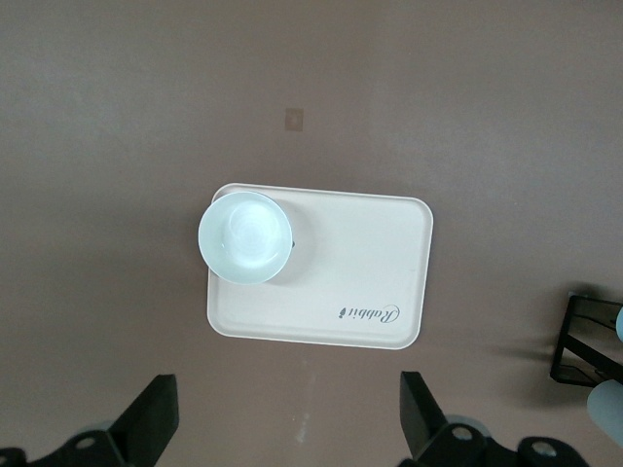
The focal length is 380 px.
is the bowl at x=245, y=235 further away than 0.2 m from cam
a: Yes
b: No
a: Yes
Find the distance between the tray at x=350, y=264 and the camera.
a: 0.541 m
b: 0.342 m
a: 0.541 m
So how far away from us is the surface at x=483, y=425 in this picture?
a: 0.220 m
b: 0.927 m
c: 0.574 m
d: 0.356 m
c: 0.574 m
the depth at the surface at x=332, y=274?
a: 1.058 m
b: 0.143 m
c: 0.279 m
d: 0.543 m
d: 0.543 m
